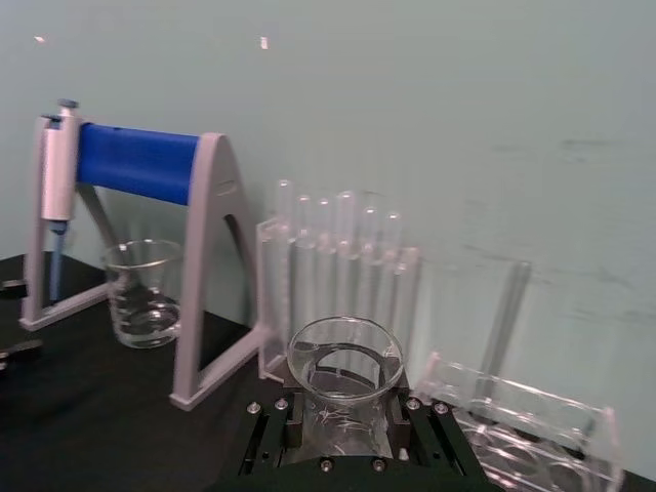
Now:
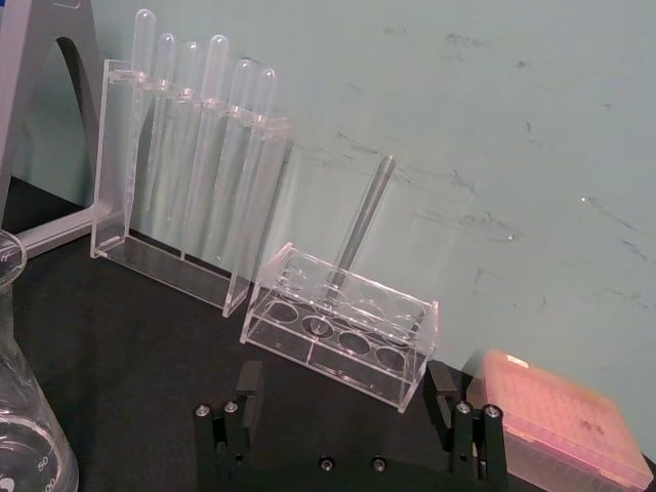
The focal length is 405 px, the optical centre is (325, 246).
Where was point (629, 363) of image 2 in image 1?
out of view
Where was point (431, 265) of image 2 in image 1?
[593, 366]
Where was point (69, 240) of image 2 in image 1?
[242, 364]
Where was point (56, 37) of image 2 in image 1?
[222, 216]
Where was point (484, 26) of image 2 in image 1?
[603, 127]
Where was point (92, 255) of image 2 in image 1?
[261, 377]
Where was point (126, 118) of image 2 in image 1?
[277, 262]
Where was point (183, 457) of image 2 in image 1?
out of view
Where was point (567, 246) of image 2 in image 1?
out of view
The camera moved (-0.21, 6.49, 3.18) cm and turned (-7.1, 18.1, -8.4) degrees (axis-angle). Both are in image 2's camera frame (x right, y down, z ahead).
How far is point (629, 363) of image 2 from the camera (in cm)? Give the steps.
In image 1: out of view, so can't triangulate
Estimated depth ~ 37.2 cm
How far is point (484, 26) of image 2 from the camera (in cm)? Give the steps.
In image 1: (603, 127)
Lens distortion: small
Without the rotation = (603, 127) rotated by (7.1, -18.1, 8.4) degrees = (466, 122)
Shift in y = 122 - 26 = 96 px
Pixels from centre = 122 - 246 = -124 px
Depth = (focal length * move down - pixels from centre * move ahead) / shift = (405 * 6.49 - (-124) * 3.18) / 96 = (2628.45 - (-394.32)) / 96 = 3022.77 / 96 = 31.5 cm
